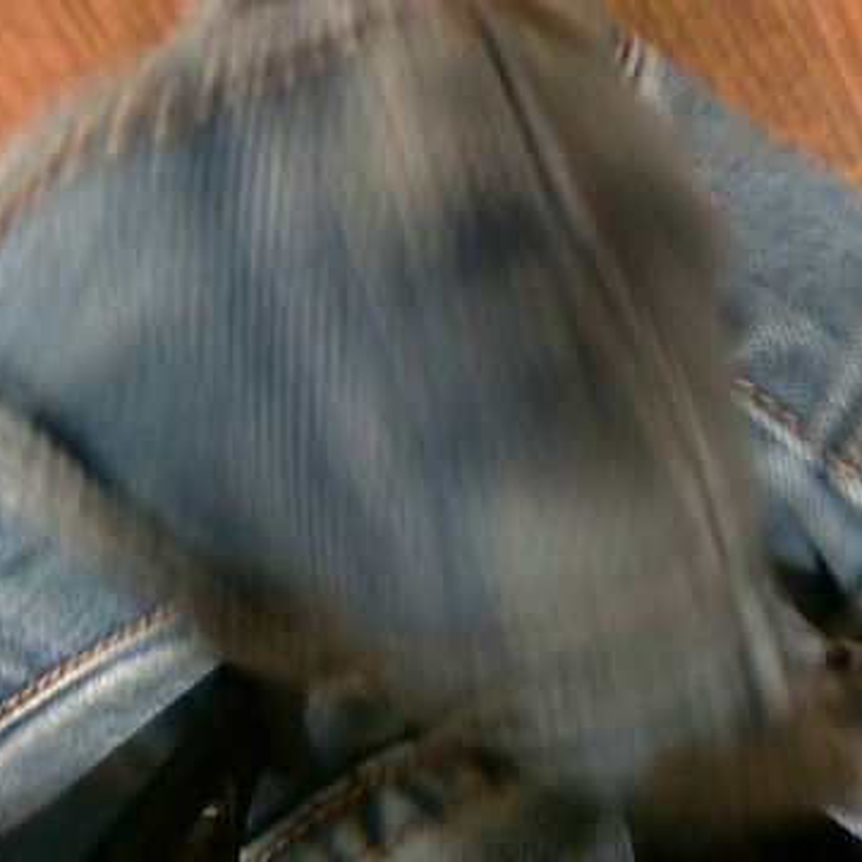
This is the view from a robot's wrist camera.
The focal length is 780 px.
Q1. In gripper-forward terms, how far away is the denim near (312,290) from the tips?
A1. 2.5 cm

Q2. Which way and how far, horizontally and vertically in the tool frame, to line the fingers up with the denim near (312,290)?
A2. left 1.6 cm and up 4.5 cm

